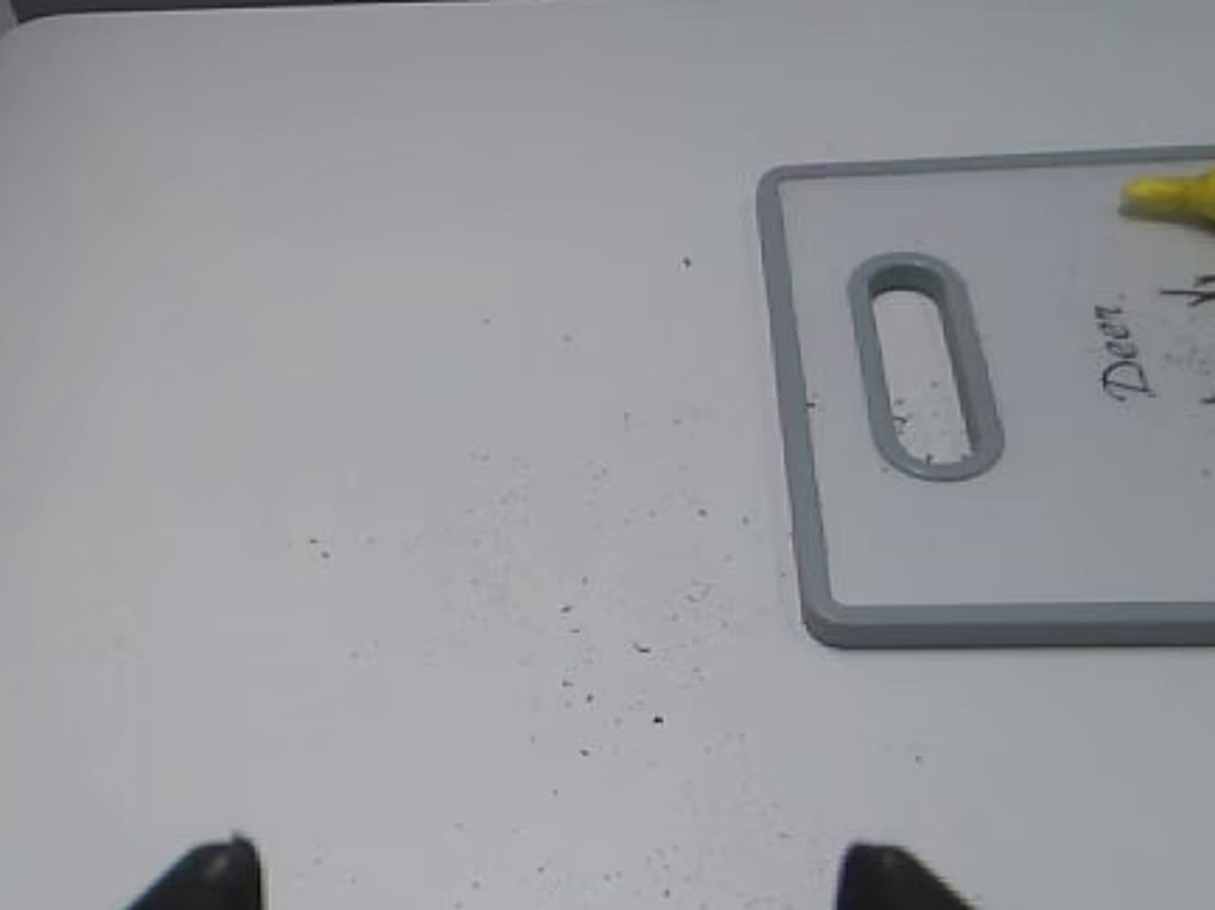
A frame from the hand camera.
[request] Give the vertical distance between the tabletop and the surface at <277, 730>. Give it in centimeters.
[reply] 0.0
